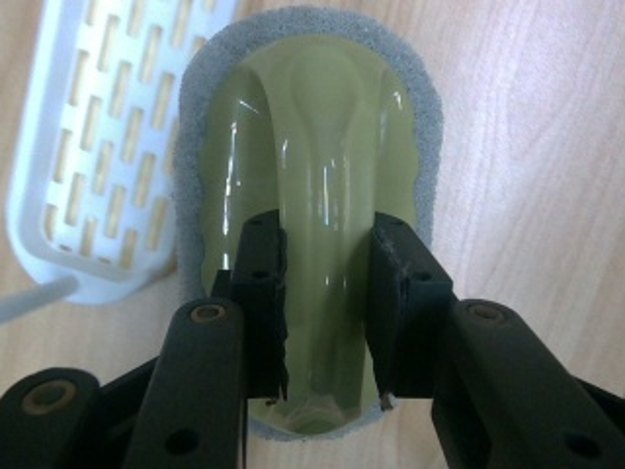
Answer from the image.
1. Estimate depth: the white slotted dish @ column 104, row 155. Give it in meters. Just the number.
0.166
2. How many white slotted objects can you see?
I can see one white slotted object.
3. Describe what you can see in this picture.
My black gripper jaws are on either side of the shiny olive-green handle of a grey sponge scrubber, with a white slotted object beside it on a wood-grain surface.
4. is the point at column 350, row 172 closer than 0.2 meters to the camera
(Y/N)
Y
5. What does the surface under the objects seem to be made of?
It seems to be made of light-coloured wood, or something with a wood-grain finish.
